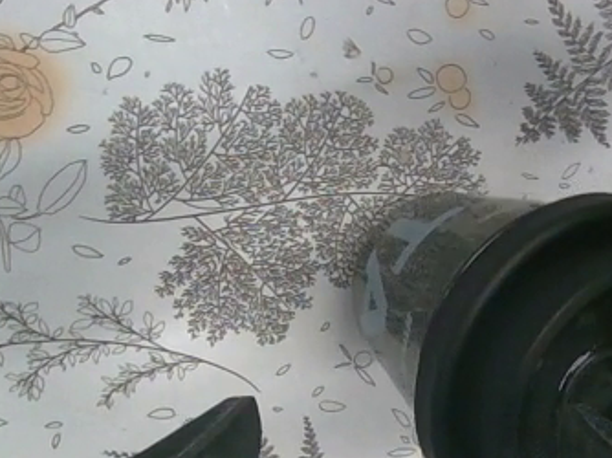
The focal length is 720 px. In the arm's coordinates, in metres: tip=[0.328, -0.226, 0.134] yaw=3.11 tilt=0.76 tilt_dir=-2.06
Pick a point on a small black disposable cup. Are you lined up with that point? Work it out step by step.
Small black disposable cup: pixel (506, 312)
Going straight down, the gripper lands at: (285, 320)
Gap right in the picture ≈ 0.026 m
Gap up in the picture ≈ 0.020 m
Picture right, in the arm's axes = (cos(yaw), sin(yaw)) = (cos(3.11), sin(3.11)) = (-1.000, 0.032)
Picture up, in the arm's axes = (-sin(yaw), cos(yaw)) = (-0.032, -1.000)
Move = gap right × picture right + gap up × picture up = 0.026 × (-1.000, 0.032) + 0.020 × (-0.032, -1.000) = (-0.027, -0.019) m
Target = tip + move = (0.328, -0.226) + (-0.027, -0.019) = (0.301, -0.245) m
Distance to move = √((-0.027)² + (-0.019)²) = 0.033 m
Lined up (within 0.02 m)? 0.033 ≥ 0.02, so no
